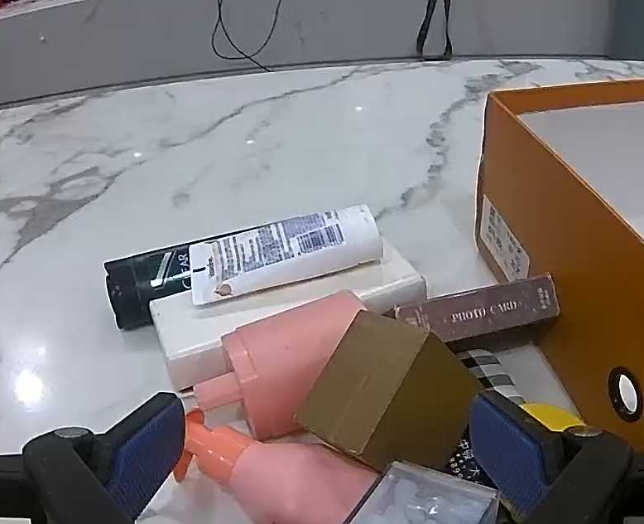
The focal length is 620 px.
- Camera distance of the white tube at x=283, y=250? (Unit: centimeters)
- Approximately 34.6 cm.
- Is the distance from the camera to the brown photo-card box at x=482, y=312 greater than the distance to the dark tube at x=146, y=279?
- No
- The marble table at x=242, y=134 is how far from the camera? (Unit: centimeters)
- Approximately 56.9 cm.
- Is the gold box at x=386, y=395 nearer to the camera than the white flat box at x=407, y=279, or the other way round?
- The gold box.
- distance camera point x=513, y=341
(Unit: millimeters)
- That's 340 mm.
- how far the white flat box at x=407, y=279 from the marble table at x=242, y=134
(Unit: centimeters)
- Approximately 28.5 cm.
